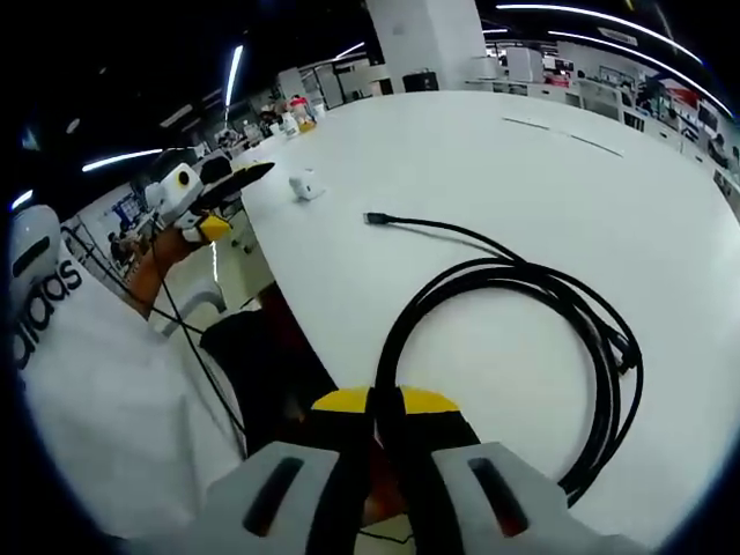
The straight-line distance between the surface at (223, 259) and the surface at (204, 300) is seventy-three inches.
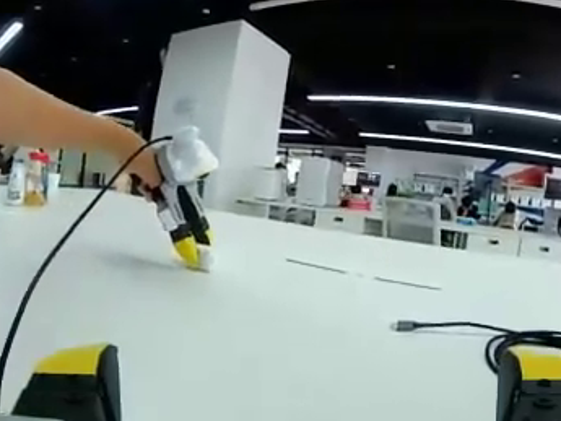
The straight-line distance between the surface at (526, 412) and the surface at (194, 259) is nineteen inches.
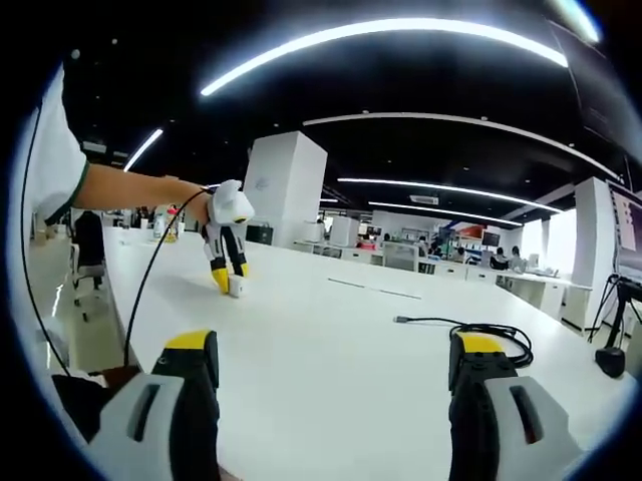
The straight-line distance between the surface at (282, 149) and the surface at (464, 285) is one hundred thirty-three inches.
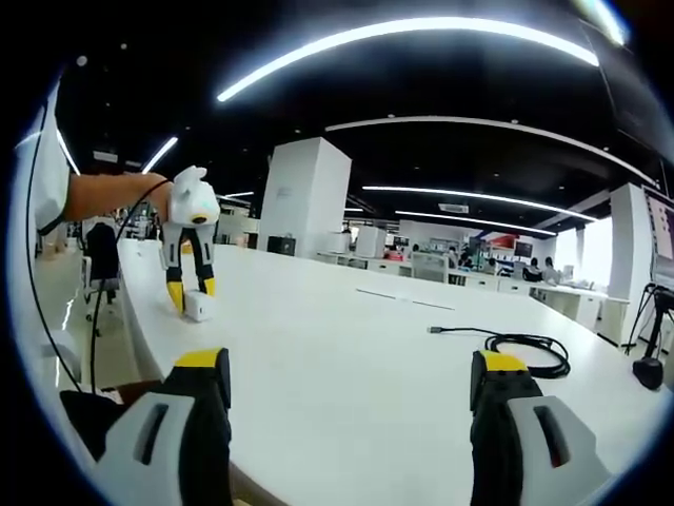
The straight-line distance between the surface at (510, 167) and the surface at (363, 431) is one hundred seventy-four inches.
